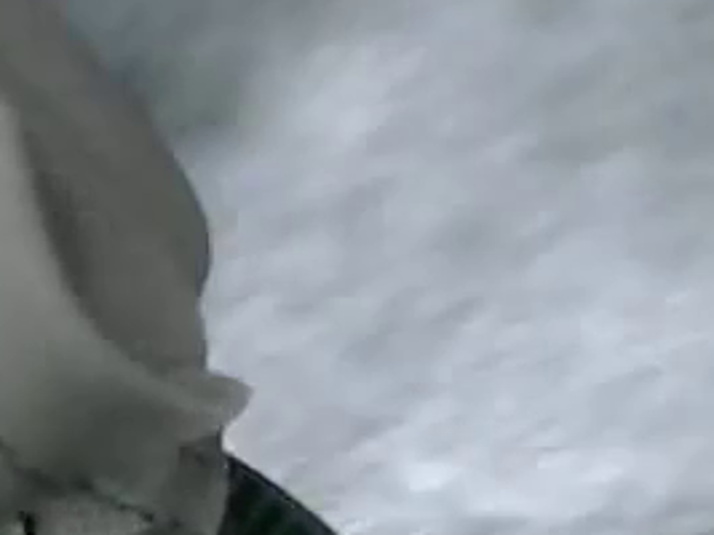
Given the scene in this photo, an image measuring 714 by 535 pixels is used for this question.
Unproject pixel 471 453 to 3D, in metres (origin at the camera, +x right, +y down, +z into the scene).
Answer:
(0.016, 0.026, 0.174)

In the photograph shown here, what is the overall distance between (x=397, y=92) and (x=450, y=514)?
65 mm

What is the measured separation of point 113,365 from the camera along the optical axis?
105 mm

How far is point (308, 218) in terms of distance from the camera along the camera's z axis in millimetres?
155

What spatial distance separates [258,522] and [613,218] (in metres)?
0.067

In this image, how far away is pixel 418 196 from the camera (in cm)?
15.5

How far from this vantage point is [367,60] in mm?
146

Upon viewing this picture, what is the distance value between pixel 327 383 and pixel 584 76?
5.2 cm

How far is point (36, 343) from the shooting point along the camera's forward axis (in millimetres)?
105

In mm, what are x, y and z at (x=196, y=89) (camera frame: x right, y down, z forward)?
(-19, -21, 146)

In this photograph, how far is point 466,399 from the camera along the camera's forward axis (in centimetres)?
17.0

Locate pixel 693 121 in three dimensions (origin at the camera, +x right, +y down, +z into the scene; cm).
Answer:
(4.0, -1.7, 15.4)

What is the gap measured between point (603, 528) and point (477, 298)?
44mm

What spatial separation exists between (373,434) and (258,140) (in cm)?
4.7

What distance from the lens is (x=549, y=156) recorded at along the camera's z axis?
0.154 m

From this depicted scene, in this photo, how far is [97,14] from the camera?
0.140 meters

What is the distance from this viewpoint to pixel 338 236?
0.157 metres
